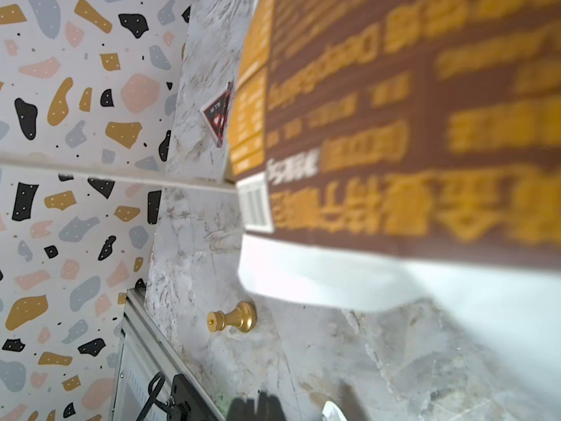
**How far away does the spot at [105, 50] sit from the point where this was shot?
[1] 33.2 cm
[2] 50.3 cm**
2

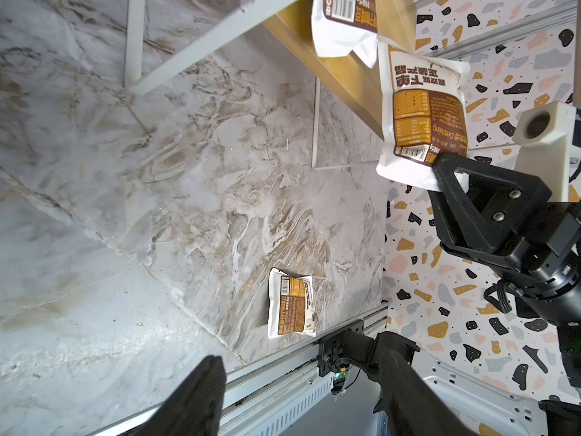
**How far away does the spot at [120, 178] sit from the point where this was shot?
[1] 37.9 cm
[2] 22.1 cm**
2

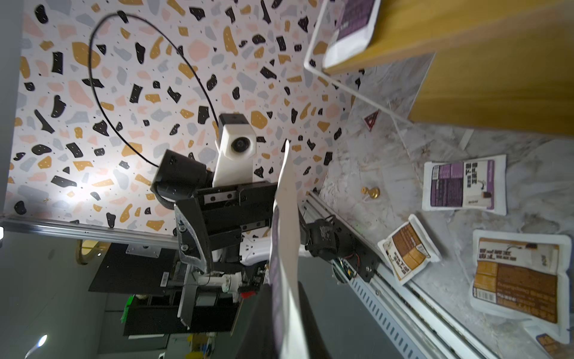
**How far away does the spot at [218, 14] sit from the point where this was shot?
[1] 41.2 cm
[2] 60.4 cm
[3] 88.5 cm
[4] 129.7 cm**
2

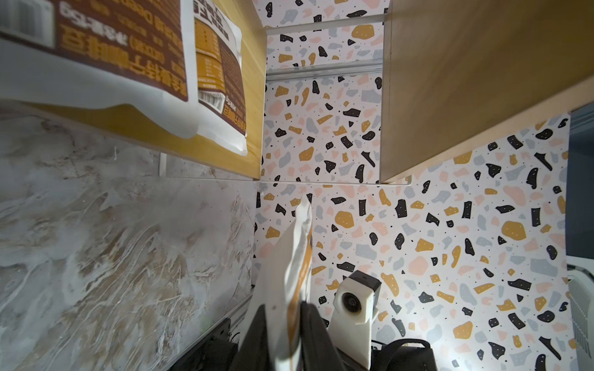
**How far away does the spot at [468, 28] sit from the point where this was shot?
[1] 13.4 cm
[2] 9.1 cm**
2

